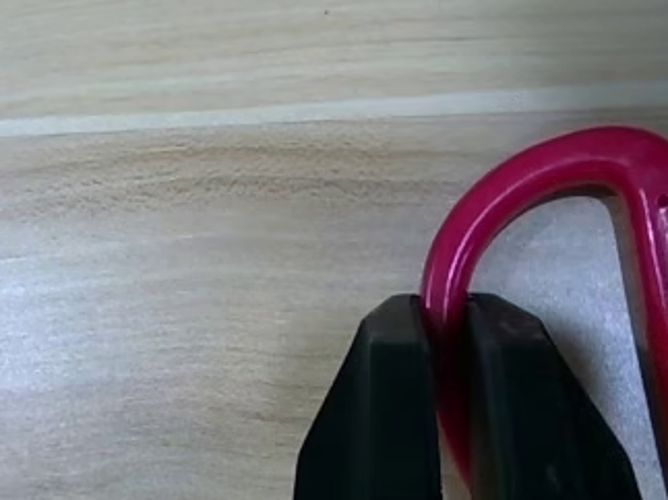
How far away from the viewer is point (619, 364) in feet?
0.37

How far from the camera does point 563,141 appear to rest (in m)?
0.12

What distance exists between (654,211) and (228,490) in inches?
2.97

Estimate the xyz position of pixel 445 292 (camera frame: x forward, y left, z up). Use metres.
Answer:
(0.117, -0.016, -0.006)

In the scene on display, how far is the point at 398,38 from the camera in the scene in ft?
0.42

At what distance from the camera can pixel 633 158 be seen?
0.11 metres

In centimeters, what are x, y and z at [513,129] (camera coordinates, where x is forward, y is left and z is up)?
(12.3, -2.7, 1.8)

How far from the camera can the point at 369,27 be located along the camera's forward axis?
131mm

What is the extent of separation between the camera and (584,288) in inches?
4.57

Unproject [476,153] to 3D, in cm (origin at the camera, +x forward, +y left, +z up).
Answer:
(12.4, -2.2, 1.5)

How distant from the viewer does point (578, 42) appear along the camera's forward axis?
0.401 feet

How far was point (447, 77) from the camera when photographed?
5.00 inches

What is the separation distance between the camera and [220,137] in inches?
5.35

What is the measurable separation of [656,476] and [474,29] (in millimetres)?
72
